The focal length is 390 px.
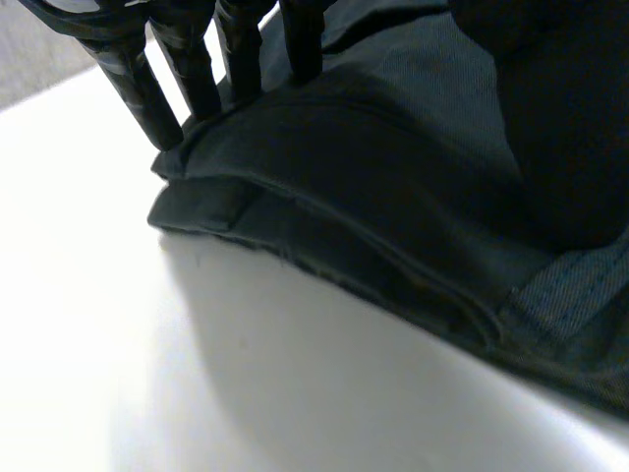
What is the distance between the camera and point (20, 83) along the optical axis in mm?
505

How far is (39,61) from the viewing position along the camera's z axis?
50.5cm

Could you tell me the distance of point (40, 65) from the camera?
1.662 ft

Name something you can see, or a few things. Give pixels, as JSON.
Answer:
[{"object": "shorts", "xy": [373, 177]}]

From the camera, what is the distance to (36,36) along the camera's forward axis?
0.492 meters
